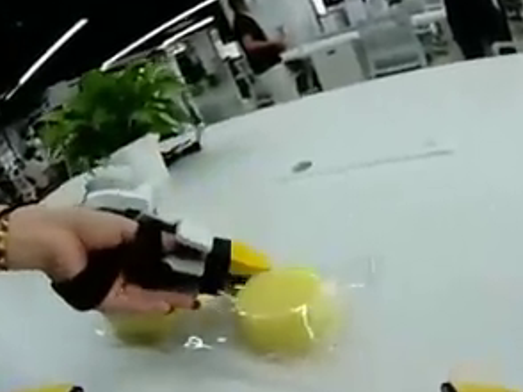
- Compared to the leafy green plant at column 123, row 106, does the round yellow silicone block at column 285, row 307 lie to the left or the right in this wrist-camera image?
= right
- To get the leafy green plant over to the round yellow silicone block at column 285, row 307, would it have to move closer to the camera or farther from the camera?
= closer
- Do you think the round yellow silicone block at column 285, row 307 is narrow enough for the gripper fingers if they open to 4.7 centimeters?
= No
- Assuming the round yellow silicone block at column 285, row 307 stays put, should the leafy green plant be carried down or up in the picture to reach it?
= down
